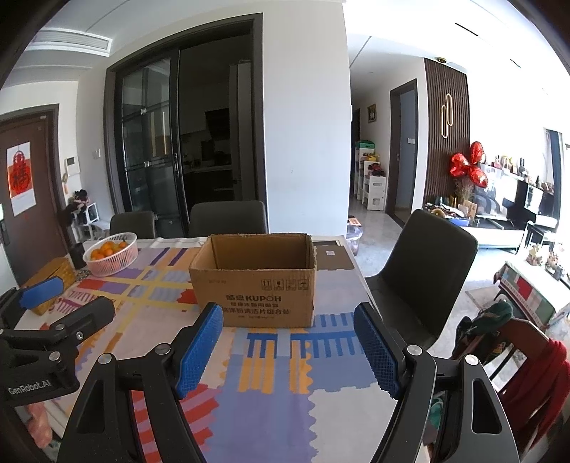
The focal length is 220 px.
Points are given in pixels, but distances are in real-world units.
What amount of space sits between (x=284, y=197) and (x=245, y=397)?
4.577ft

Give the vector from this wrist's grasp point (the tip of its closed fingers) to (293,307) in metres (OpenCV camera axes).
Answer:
(0.008, 0.081, 0.274)

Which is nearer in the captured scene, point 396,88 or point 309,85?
point 309,85

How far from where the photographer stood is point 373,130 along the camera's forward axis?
11.842ft

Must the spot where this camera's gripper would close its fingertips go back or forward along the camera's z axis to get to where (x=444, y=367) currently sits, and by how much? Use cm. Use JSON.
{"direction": "back", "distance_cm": 6.3}

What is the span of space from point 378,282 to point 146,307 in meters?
0.898

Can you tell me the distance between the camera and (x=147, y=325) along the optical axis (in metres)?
0.420

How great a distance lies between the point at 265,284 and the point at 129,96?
7.280 ft

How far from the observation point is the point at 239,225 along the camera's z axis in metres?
0.956

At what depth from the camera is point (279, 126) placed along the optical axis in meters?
1.333

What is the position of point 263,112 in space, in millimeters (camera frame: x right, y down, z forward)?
(-166, -905, 1289)

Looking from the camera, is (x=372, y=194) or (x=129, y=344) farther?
(x=372, y=194)

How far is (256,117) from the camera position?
4.289ft

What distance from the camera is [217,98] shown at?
112.06 inches

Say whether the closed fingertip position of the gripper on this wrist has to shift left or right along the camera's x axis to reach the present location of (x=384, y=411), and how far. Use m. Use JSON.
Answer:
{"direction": "right", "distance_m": 0.151}

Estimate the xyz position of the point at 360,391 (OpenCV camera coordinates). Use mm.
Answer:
(119, 243, 290)

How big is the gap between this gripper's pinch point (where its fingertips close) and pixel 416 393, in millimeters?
89

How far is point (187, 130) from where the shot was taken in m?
3.121

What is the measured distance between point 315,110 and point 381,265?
1526mm

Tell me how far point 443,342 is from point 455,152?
7.029 feet

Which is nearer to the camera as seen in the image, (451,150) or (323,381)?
(323,381)

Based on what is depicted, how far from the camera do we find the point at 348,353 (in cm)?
37.0

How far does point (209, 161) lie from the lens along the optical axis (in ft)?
11.256

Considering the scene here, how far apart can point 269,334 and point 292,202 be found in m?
1.249

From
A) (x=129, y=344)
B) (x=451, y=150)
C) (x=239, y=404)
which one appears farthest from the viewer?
(x=451, y=150)

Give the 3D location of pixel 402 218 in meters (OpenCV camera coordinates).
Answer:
(1.818, -0.433, 3.152)

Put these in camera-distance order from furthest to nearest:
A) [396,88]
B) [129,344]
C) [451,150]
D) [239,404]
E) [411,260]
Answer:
[396,88]
[451,150]
[411,260]
[129,344]
[239,404]
